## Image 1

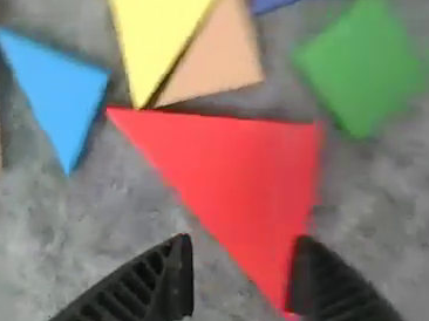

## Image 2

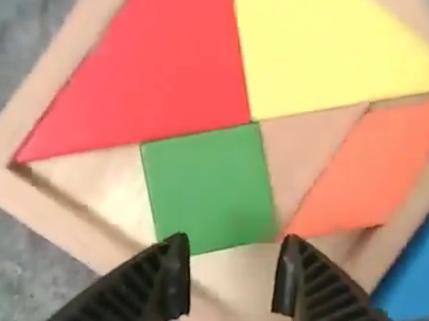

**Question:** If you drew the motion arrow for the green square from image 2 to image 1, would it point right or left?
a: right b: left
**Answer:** a

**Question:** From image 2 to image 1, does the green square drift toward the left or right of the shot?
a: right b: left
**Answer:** a

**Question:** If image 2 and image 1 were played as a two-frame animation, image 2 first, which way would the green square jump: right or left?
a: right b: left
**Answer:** a

